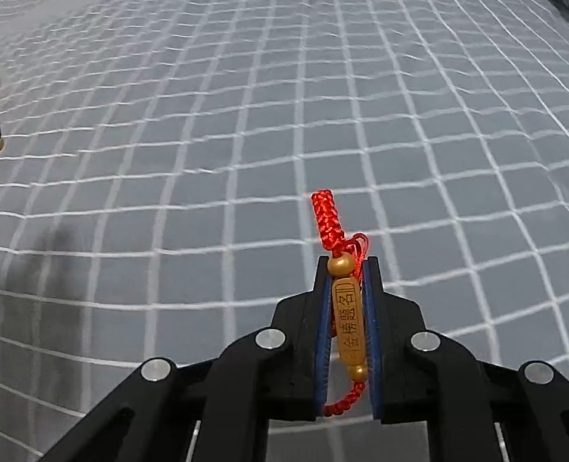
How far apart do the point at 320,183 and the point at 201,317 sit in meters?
0.120

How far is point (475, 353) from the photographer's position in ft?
0.575

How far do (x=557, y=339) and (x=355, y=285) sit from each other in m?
0.159

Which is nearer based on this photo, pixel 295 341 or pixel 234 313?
pixel 295 341

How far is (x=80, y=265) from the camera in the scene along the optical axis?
231mm

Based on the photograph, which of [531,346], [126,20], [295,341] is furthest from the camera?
[126,20]

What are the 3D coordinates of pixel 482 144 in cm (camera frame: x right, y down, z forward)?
(15.5, -6.6, 25.2)

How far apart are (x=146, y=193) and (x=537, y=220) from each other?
28.3 centimetres

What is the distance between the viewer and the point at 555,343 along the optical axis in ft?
0.548

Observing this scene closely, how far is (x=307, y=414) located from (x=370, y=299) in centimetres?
3.8

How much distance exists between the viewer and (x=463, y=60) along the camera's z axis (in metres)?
0.336

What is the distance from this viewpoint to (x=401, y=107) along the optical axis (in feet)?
0.957

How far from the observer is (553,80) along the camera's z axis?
0.301 metres

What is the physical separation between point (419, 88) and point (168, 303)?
0.280 meters

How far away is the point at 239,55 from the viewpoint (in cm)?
37.8

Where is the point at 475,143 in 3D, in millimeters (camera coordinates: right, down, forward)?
(149, -67, 254)

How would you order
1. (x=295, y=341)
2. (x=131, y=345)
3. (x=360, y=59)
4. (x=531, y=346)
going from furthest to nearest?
(x=360, y=59) → (x=131, y=345) → (x=531, y=346) → (x=295, y=341)

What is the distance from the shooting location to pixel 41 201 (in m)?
0.270

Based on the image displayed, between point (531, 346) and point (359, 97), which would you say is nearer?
point (531, 346)

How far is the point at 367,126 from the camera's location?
28.0 cm

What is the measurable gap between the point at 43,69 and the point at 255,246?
18.94 inches

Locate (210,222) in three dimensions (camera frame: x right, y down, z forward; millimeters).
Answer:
(-49, -4, 241)

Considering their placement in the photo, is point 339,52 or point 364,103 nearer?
point 364,103
